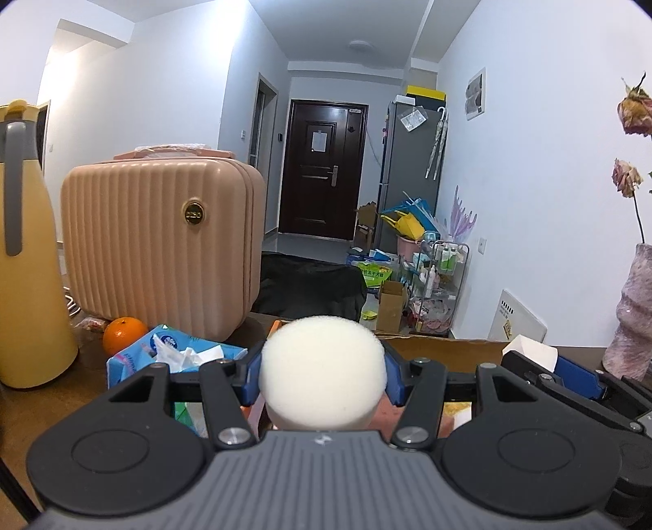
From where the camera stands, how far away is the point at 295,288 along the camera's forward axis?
118.9cm

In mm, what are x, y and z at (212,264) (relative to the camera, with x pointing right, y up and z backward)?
(-127, 9, -328)

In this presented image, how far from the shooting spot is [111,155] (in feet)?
7.906

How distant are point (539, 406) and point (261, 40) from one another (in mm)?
3710

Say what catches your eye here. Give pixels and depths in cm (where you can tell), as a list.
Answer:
- white sponge [530, 347]: 16.3 cm
- blue tissue pack [175, 351]: 25.2 cm
- round cream foam cylinder [323, 371]
- yellow thermos [29, 253]
- pink ribbed suitcase [163, 241]: 32.3 cm

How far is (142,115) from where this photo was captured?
2275 mm

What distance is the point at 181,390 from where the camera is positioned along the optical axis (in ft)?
0.298

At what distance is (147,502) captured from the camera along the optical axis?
0.034 meters

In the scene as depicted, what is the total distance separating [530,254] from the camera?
1.104 m

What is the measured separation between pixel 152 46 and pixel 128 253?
10.473 feet

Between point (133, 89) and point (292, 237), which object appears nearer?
point (133, 89)

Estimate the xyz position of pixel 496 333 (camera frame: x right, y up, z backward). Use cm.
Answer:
(82.4, -29.1, -128.1)

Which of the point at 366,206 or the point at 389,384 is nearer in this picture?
the point at 389,384

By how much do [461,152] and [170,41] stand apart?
9.481ft

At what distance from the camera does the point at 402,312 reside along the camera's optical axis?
218.6cm

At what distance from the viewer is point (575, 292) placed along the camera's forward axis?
77.2 cm

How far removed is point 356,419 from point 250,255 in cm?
33.6

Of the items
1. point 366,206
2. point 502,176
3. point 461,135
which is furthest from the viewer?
point 366,206
